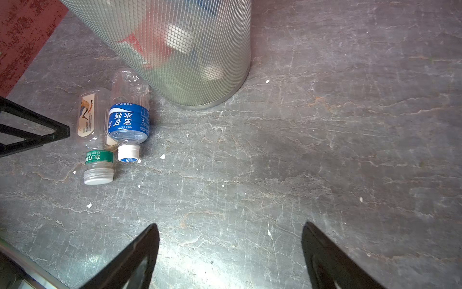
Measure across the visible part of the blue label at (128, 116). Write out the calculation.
Physical span ≈ 4.5 cm
Endpoints: (128, 129), (130, 103)
Span in the image = √((130 − 128)² + (129 − 103)²) = 26 px
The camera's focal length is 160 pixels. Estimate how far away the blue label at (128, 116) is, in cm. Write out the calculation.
Distance = focal length × physical span / span in the image = 160 × 4.5 / 26 = 27.7 cm
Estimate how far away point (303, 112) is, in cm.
28.6
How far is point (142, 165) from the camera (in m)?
0.308
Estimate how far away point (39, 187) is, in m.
0.331
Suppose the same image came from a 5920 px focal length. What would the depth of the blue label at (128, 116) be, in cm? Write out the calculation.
Distance = focal length × physical span / span in the image = 5920 × 4.5 / 26 = 1024.6 cm
